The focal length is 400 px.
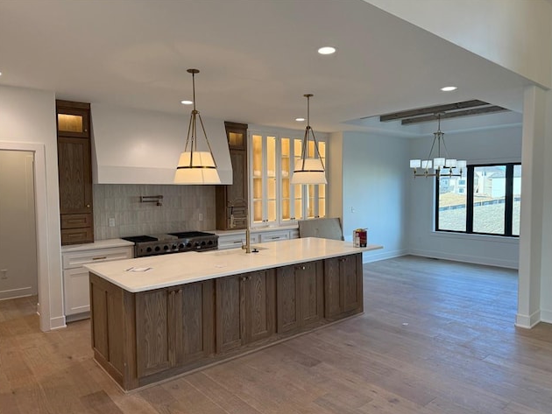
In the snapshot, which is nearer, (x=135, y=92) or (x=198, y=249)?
(x=135, y=92)

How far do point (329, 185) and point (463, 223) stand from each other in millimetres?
2992

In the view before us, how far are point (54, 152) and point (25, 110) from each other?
502 millimetres

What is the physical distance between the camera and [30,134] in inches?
166

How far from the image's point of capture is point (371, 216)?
8.13m

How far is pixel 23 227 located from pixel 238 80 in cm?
403

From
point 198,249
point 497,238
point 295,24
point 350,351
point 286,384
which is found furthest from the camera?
point 497,238

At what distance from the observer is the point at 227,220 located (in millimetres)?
6086

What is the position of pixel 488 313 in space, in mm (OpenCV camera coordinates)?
(2590, 1303, 4826)

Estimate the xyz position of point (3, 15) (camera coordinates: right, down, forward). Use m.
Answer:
(-1.68, -1.18, 2.43)

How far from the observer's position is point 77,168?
4.70 m

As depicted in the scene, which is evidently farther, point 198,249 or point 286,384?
point 198,249

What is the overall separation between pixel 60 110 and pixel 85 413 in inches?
133

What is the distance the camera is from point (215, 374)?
3322mm

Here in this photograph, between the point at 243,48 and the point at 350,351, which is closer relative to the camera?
the point at 243,48

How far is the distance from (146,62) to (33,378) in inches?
110

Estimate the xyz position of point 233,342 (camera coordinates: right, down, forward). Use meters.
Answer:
(-0.39, 1.24, 3.63)

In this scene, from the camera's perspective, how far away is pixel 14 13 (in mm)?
2428

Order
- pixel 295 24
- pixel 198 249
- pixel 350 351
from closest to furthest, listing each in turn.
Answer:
pixel 295 24
pixel 350 351
pixel 198 249

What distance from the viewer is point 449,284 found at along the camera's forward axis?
6259 mm

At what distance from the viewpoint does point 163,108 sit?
515cm

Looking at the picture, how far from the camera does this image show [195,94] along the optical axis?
4.39 meters

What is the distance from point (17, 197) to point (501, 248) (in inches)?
325
